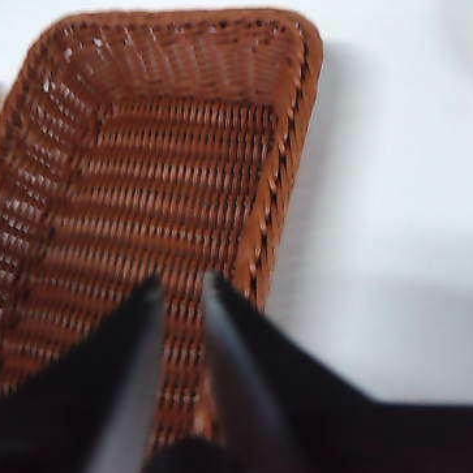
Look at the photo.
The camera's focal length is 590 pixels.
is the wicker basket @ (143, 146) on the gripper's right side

no

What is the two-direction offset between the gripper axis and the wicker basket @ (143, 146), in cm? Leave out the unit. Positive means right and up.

(-2.7, -4.8)

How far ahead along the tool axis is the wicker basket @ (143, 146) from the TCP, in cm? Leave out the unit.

25.5

